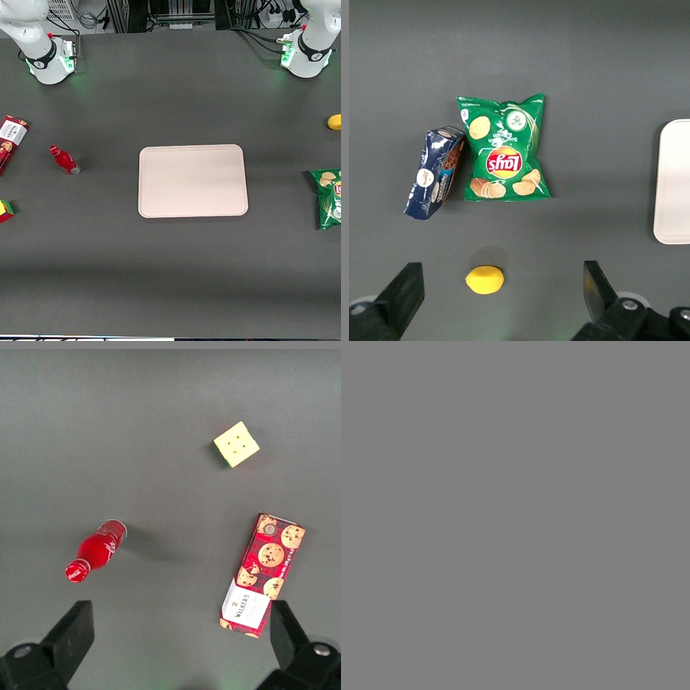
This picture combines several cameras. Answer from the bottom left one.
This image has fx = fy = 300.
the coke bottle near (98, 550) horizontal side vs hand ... Left
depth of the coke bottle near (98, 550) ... 47 centimetres
